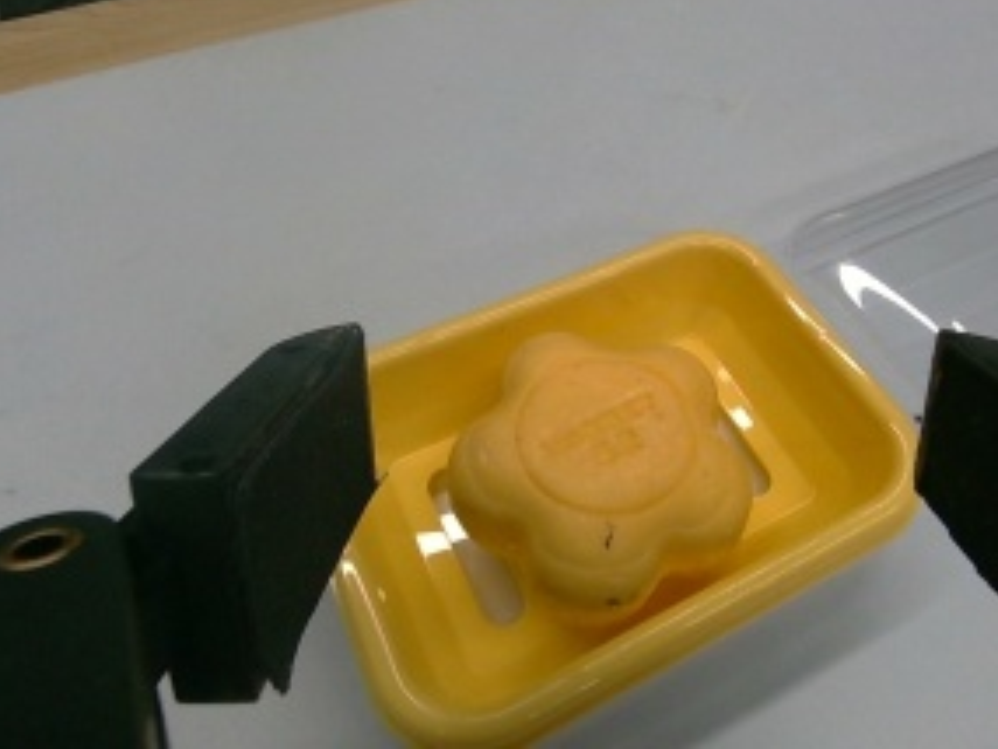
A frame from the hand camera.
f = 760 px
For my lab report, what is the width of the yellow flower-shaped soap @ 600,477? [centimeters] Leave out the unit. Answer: 5.7
